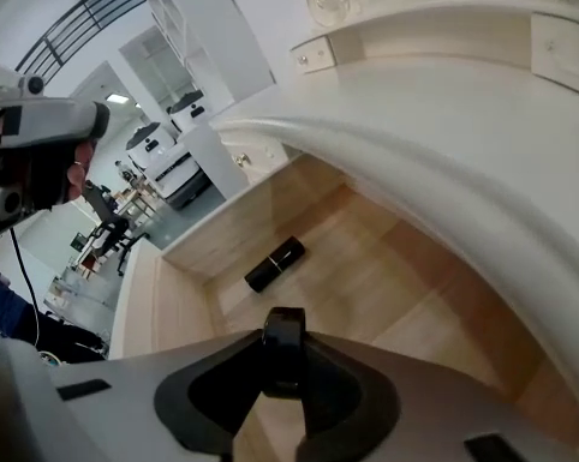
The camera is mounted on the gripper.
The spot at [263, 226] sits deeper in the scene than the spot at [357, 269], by 60 millimetres.
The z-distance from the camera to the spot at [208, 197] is 2136 millimetres.
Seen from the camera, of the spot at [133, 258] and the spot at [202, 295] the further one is the spot at [202, 295].
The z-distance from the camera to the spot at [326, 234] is 213 millimetres.
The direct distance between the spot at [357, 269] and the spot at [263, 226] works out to 125 millimetres.
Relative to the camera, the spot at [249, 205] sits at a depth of 210 millimetres.
